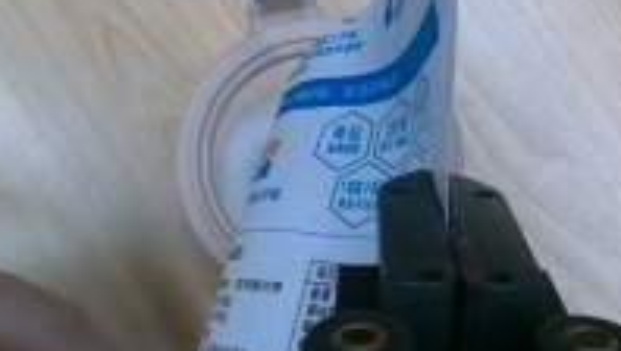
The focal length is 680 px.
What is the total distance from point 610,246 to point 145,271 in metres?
0.19

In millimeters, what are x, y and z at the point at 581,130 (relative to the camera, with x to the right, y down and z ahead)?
(115, -19, 279)

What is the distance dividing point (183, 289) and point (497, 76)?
156 millimetres

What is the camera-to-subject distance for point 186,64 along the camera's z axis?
0.939 ft

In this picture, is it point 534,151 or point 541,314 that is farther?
point 534,151

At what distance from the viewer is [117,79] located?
28.6cm

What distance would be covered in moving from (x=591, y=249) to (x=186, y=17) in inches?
7.59

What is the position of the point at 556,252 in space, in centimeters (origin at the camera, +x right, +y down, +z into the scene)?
(10.2, 3.2, 27.4)

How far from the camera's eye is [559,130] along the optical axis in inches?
11.01

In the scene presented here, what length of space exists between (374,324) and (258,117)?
0.12 m

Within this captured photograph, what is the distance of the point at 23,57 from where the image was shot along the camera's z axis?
0.945ft

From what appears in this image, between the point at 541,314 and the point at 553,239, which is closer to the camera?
the point at 541,314

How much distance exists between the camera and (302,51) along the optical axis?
19.3 cm

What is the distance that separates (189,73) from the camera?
0.29 meters

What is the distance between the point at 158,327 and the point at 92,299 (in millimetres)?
28

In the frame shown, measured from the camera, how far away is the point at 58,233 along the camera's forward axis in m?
0.28

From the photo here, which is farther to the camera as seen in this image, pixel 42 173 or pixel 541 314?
pixel 42 173

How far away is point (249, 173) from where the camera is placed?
195 millimetres

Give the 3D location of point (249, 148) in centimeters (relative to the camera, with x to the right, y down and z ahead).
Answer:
(-1.7, -0.7, 19.5)

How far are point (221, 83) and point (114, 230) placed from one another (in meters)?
0.11

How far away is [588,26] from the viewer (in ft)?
0.93
